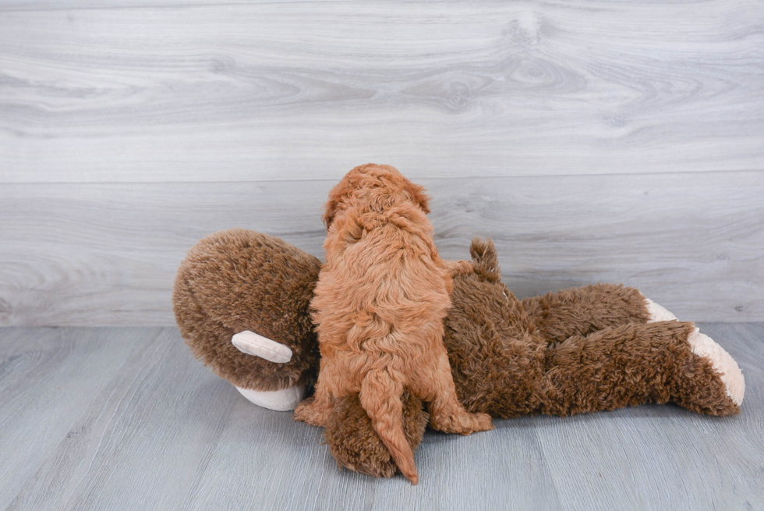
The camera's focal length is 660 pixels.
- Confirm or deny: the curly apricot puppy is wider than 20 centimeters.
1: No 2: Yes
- 1: No
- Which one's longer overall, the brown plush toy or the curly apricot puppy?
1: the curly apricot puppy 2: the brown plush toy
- 2: the brown plush toy
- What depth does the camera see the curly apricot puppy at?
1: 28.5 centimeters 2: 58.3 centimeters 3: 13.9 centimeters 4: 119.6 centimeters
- 2: 58.3 centimeters
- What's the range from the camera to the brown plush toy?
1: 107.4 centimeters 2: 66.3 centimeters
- 2: 66.3 centimeters
